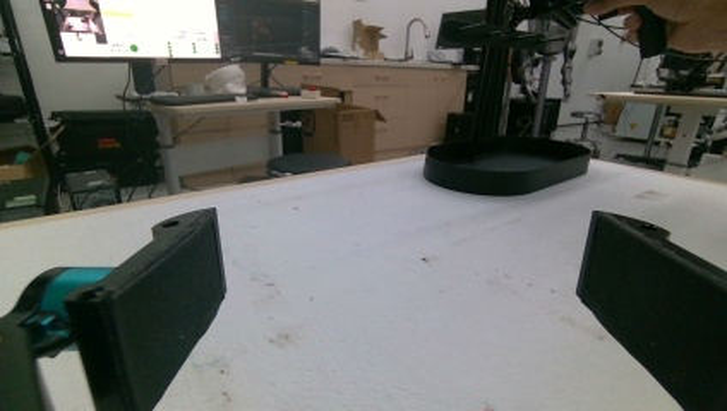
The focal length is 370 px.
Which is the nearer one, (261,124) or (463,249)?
(463,249)

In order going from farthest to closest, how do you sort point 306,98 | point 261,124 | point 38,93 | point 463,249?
point 38,93
point 261,124
point 306,98
point 463,249

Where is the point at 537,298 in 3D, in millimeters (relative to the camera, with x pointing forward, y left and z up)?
(240, -113, -61)

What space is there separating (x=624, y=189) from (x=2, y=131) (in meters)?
3.19

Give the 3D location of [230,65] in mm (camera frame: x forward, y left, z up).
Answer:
(1752, 630, 661)

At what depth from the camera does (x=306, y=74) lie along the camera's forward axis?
8.311ft

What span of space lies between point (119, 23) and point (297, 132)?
1411 mm

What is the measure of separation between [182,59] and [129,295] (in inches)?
71.09

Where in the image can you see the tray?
(506,168)

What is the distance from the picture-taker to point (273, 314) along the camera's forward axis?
22.0 centimetres

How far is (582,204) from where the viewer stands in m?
0.41

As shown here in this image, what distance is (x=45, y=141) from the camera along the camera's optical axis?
2237 millimetres

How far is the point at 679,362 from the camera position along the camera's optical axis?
6.6 centimetres

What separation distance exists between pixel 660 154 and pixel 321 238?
4.13m

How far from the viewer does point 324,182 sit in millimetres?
471

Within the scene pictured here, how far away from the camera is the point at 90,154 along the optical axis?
2.27 m

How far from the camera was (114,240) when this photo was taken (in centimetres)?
30.5

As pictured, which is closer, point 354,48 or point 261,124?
point 261,124
